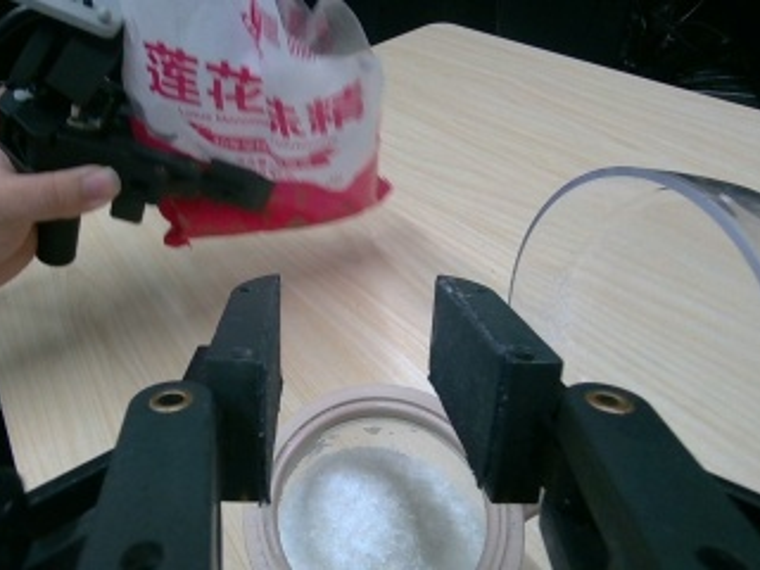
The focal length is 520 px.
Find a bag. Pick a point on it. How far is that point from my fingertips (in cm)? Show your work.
Where the fingertips would meet: pixel (353, 314), depth ≈ 11.2 cm
Bag: pixel (252, 74), depth ≈ 23.4 cm
Forward = object depth - fingertip depth = 23.4 - 11.2 = 12.2 cm
Right of the fingertips ≈ -3.6 cm
Down from the fingertips ≈ -10.2 cm
Distance = √(forward² + right² + down²) = √(12.2² + (-3.6)² + (-10.2)²) = 16.3 cm
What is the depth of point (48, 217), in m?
0.250
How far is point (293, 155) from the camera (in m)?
0.268
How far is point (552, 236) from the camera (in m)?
0.140
